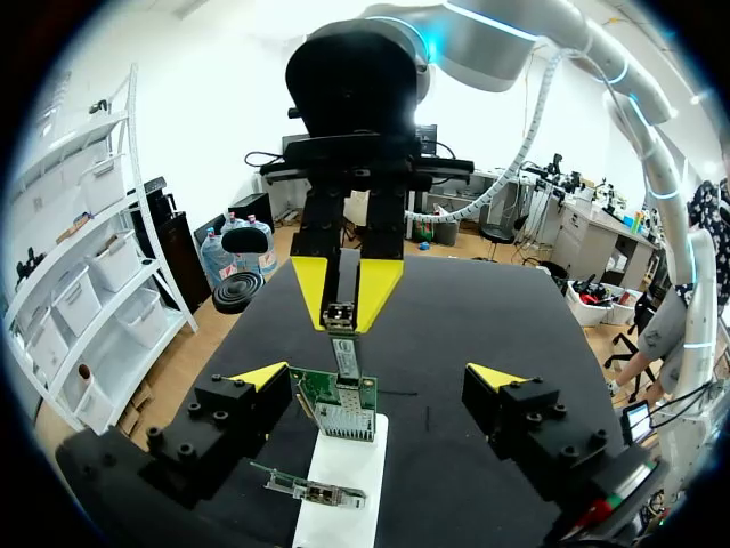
Input: is the camera less than 1000 millimetres away from the surface at <264, 93>
(Y/N)
Output: N
Input: Seen from the camera, which is farther off, the surface at <378, 262> or the surface at <394, 306>?
Output: The surface at <394, 306>
Input: How far does the surface at <551, 209> lie from the point of view of this shot?
Output: 1918 millimetres
Input: What's the camera depth reading for the surface at <537, 396>?
Output: 61 millimetres
Input: Tell me how far into the scene the surface at <469, 456> sits, measured from the camera.
Output: 209 millimetres
